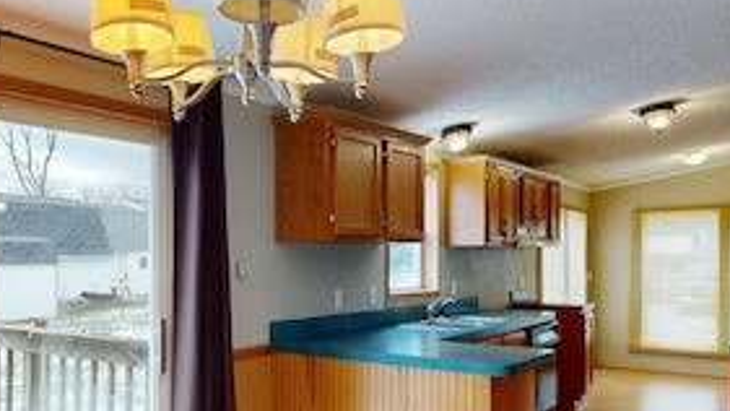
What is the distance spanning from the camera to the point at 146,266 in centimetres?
301

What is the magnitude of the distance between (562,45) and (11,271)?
8.97ft

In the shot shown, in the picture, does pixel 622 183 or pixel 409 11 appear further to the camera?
pixel 622 183

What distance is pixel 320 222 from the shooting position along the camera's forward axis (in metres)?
3.54

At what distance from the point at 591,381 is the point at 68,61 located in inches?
241

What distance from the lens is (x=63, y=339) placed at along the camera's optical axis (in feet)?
8.82

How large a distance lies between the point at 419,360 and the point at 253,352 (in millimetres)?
904

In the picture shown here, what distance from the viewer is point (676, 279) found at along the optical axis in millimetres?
8524

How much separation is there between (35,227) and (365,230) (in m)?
1.86

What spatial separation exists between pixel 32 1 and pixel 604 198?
7978 mm

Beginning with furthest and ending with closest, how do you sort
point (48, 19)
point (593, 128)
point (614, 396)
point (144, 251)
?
point (614, 396)
point (593, 128)
point (144, 251)
point (48, 19)

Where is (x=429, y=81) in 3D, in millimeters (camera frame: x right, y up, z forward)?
(318, 666, 3894)

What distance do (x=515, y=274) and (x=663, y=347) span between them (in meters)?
2.66

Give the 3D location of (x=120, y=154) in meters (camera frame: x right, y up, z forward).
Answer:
(-1.13, 0.23, 2.97)

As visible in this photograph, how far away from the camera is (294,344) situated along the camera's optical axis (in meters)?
3.48

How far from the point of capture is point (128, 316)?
296 centimetres

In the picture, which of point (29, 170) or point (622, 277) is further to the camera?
point (622, 277)

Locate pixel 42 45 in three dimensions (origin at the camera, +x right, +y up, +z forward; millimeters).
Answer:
(-1257, 618, 2488)

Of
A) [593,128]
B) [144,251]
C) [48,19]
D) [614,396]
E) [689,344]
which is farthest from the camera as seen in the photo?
[689,344]

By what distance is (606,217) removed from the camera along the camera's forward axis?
905cm

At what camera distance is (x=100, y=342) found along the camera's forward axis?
2.84 metres

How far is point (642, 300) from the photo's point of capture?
869 centimetres
